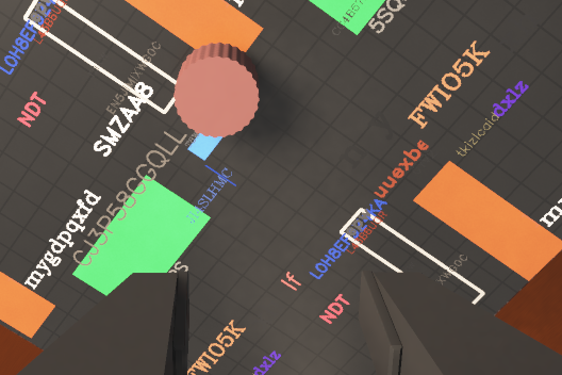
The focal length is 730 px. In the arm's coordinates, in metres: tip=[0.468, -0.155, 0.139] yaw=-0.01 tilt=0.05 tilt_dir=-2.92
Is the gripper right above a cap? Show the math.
Cap: at (217, 90)
Spot straight below the gripper: (254, 22)
Offset right in the image: about -0.016 m
Offset up in the image: about -0.023 m
Image right, in the arm's axes = (cos(yaw), sin(yaw)) = (cos(-0.01), sin(-0.01)) = (1.000, -0.010)
Image up, in the arm's axes = (-sin(yaw), cos(yaw)) = (0.010, 1.000)
Move = offset right * image right + offset up * image up = -0.016 * (1.000, -0.010) + (-0.023) * (0.010, 1.000) = (-0.016, -0.023) m
Target = tip + move = (0.468, -0.155) + (-0.016, -0.023) = (0.452, -0.178) m
Length of the move = sqrt((-0.016)^2 + (-0.023)^2) = 0.028 m
Lined up (within 0.02 m)? 0.028 >= 0.02, so no
